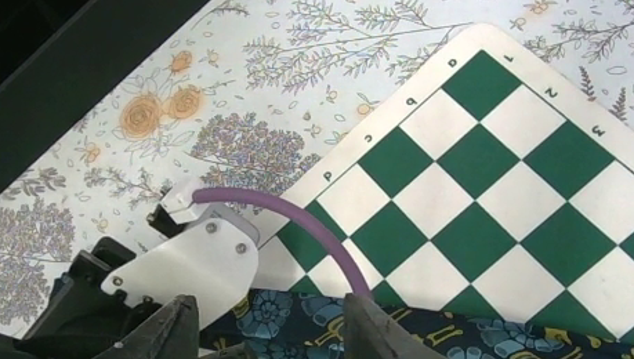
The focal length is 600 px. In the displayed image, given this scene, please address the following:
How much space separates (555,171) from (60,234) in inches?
14.53

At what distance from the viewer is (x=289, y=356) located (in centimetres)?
37.1

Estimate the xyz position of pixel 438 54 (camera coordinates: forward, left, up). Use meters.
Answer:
(0.423, -0.081, 0.084)

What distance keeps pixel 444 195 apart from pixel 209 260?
16.2cm

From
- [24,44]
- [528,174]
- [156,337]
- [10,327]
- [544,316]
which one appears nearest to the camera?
[156,337]

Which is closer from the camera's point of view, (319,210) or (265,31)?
(319,210)

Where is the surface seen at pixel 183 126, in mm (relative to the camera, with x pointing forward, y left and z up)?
(469, 106, 41)

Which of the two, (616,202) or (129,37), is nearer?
(616,202)

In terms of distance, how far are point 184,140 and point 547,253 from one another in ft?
0.892

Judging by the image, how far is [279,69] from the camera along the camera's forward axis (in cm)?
46.0

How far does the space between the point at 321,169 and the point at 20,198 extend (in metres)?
0.271

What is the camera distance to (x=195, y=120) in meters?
0.468

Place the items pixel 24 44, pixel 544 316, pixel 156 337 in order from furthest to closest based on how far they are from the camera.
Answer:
pixel 24 44 > pixel 544 316 > pixel 156 337

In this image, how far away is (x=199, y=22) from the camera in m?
0.502

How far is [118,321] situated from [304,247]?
0.137m

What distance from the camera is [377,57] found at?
0.438 m

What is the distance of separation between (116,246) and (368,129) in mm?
188

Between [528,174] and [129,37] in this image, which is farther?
[129,37]

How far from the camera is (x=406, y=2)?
0.447 m

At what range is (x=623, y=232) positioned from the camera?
0.348m

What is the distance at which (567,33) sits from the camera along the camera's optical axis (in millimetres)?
401

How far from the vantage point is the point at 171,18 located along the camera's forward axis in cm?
49.2

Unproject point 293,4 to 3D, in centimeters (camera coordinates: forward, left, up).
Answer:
(47.8, 1.9, 13.5)
